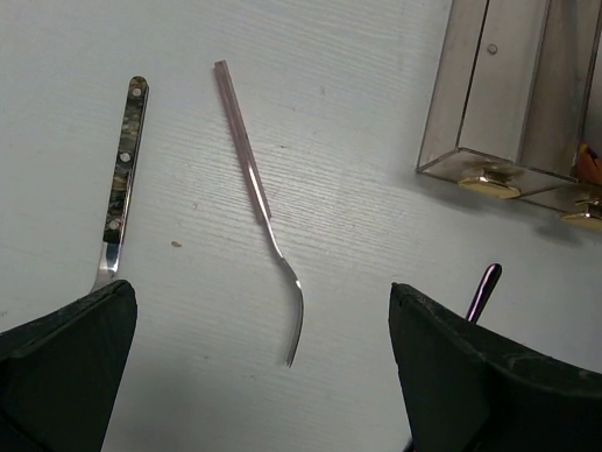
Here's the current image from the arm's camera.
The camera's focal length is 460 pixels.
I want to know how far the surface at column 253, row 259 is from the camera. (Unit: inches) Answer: 12 inches
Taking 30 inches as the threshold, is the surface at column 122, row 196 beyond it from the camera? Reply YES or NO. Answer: NO
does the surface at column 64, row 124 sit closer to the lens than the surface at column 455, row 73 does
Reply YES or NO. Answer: YES
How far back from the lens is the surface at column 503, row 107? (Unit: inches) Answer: 14 inches
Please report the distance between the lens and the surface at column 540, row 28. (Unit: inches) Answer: 15 inches
